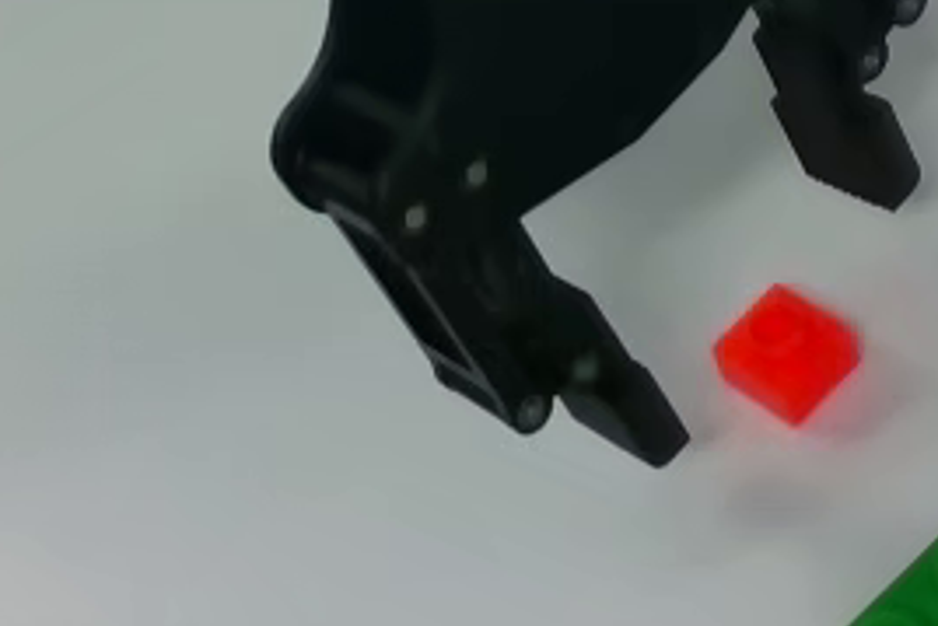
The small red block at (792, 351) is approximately 1.9 centimeters in width.
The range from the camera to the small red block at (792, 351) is 32.3 centimeters.
